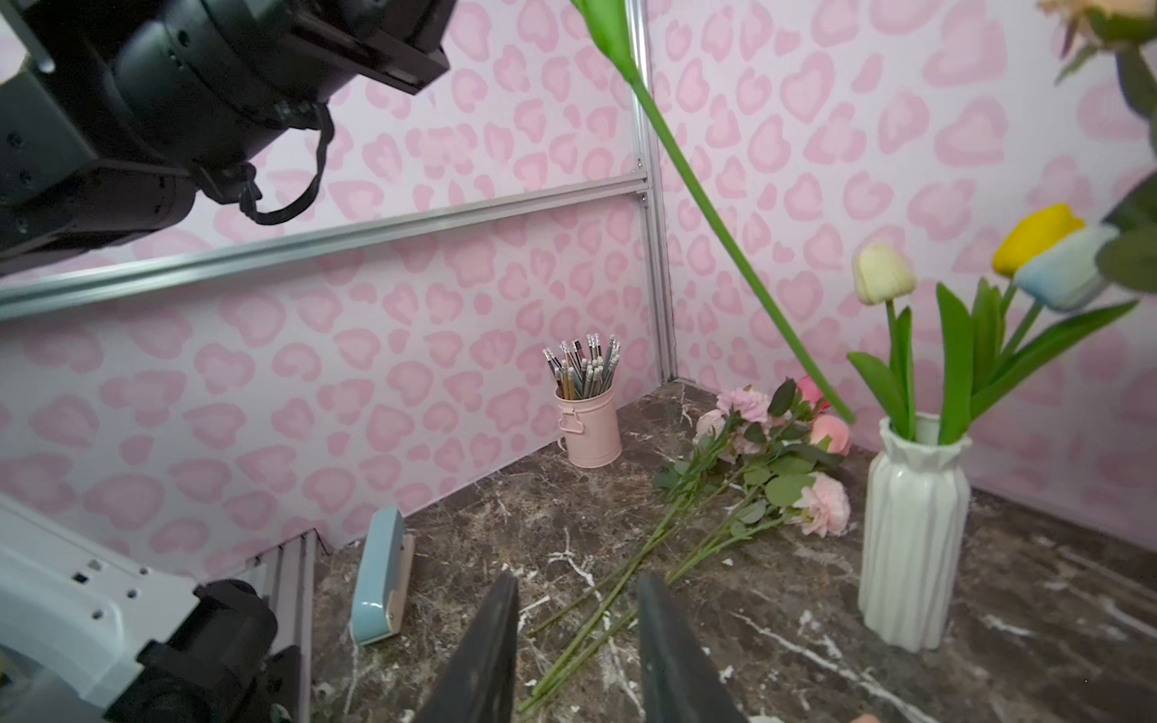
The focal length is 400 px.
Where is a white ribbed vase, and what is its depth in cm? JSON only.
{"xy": [918, 485], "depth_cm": 29.1}
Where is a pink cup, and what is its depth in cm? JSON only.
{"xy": [588, 423], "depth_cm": 61.6}
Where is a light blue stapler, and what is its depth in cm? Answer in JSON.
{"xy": [387, 553], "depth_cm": 47.3}
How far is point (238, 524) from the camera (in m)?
0.585
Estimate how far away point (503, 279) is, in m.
0.712
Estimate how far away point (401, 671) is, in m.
0.402
